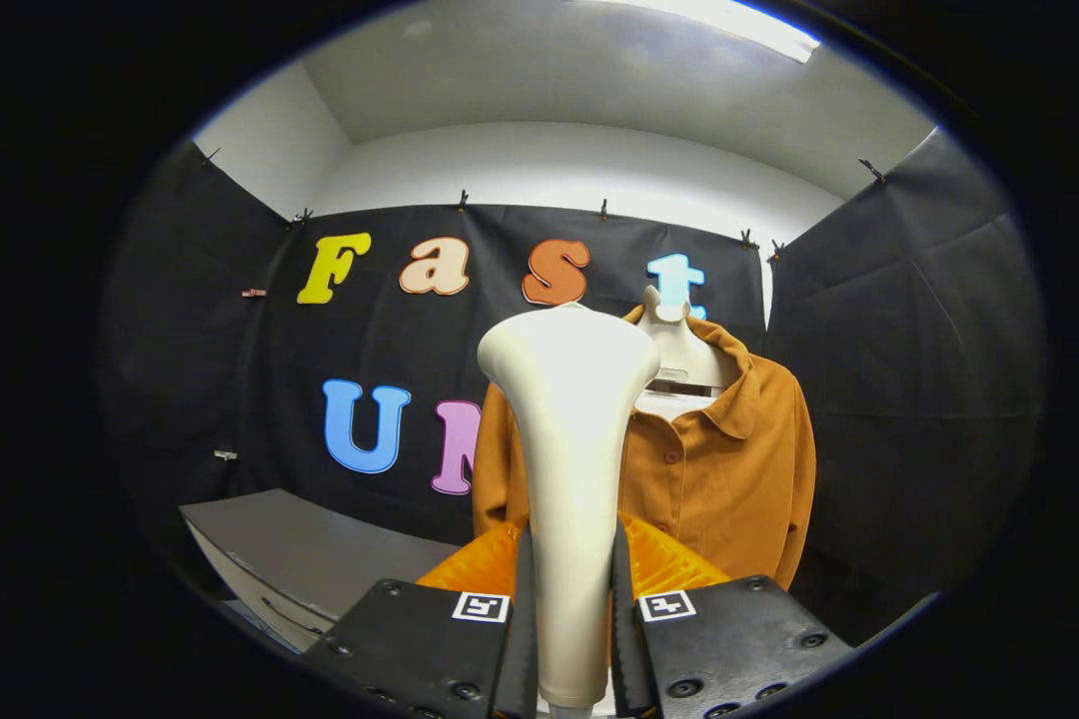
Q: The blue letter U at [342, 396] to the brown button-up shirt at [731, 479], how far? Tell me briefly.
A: roughly 104.4 cm
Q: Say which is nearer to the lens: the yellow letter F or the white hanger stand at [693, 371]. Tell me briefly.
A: Going with the white hanger stand.
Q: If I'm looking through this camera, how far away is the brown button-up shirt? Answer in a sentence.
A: Its depth is about 32.6 cm.
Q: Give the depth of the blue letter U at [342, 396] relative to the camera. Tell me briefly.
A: Depth: 83.4 cm.
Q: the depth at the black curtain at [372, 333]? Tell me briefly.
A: Depth: 86.6 cm.
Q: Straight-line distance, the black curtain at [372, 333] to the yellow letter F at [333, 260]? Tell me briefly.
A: Somewhere around 39.5 cm.
